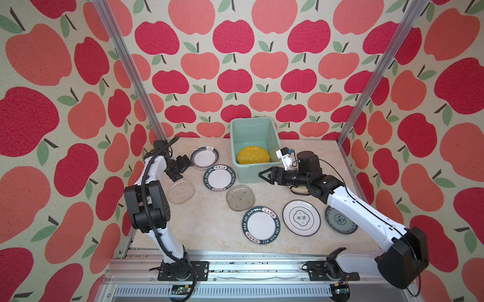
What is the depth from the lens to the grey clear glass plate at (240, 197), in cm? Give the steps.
Edge pixels: (226, 197), (254, 197)
Physical span ≈ 14.9 cm
Span in pixels = 254 - 226 = 28 px
Focal length ≈ 180 px
Depth = focal length · physical span / span in pixels = 180 · 14.9 / 28 = 95.8 cm
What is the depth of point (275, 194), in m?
0.99
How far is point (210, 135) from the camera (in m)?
1.25
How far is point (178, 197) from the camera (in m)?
0.97
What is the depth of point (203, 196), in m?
0.98
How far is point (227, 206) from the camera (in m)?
0.93
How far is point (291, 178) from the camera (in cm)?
66.3
